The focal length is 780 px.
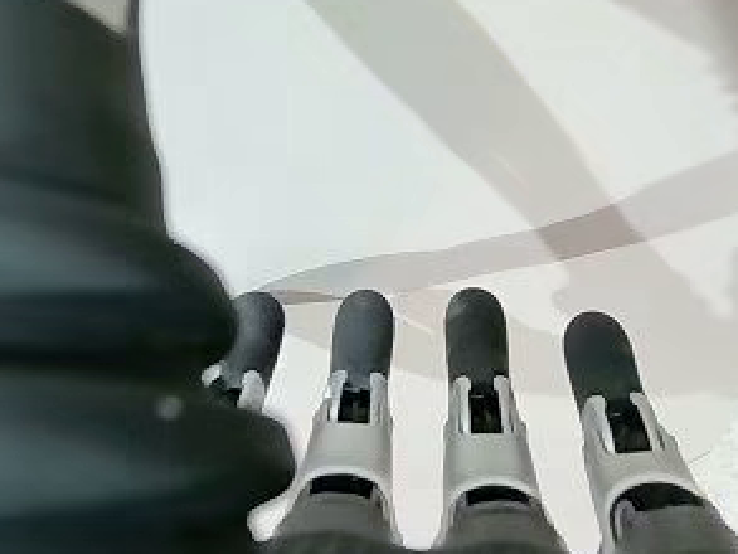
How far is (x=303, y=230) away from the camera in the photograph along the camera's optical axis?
0.185m

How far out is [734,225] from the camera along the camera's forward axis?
36.0cm

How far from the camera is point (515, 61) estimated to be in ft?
0.633

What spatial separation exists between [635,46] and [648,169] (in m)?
0.064

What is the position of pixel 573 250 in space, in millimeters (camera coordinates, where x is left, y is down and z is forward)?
(-71, -10, 275)

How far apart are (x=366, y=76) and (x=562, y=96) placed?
0.074 metres

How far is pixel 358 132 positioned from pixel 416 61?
2.1cm

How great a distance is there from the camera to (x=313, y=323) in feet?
0.686

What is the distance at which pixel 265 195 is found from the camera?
0.171 m

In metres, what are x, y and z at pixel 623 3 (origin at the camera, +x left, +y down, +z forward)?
(-0.069, -0.074, 0.205)

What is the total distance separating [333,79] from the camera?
16.1cm

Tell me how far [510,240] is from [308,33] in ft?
0.381

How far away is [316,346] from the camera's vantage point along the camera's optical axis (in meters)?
0.215

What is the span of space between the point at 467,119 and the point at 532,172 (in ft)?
0.137

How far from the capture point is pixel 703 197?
1.048 ft

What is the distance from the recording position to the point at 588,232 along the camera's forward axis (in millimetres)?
274

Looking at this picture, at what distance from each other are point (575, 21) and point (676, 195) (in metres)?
0.128

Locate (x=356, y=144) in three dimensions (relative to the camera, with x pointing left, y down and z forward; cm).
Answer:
(0.3, -3.0, 17.8)
